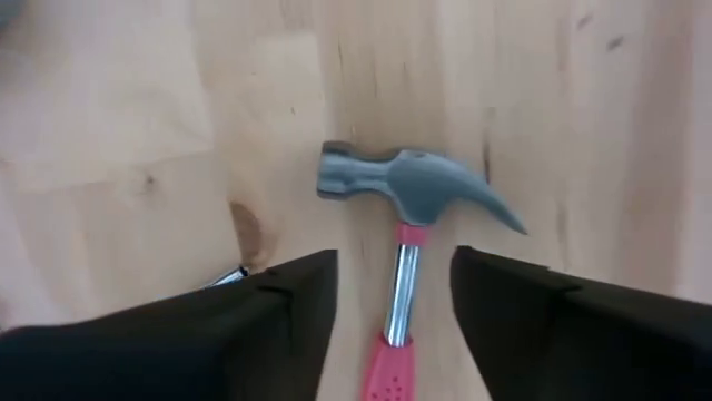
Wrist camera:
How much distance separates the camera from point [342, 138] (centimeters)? around 13.2 cm
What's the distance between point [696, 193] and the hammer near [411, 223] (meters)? around 0.110 m
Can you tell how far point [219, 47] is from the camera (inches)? around 4.9 in
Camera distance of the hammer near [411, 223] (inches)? around 5.1 in
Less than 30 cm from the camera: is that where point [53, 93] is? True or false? true
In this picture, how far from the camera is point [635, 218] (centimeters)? around 13.8 cm
